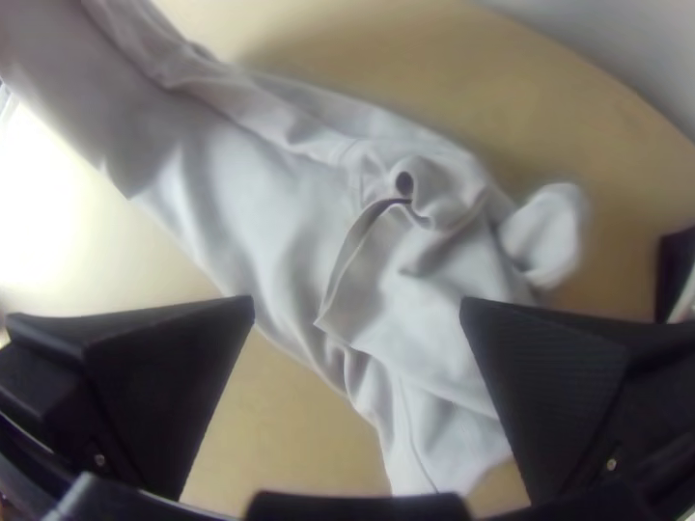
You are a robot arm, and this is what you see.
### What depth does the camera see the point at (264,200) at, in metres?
Approx. 0.221 m

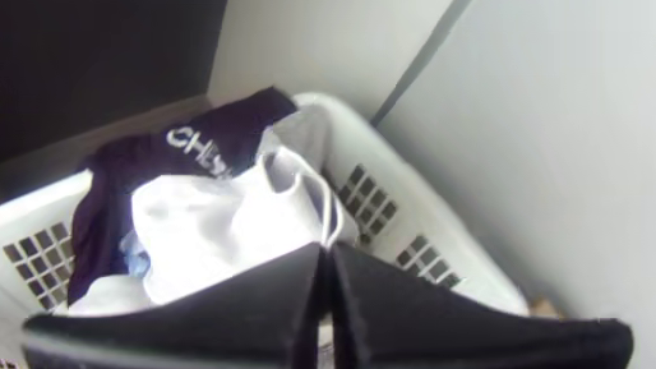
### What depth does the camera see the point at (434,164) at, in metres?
Approx. 0.746 m

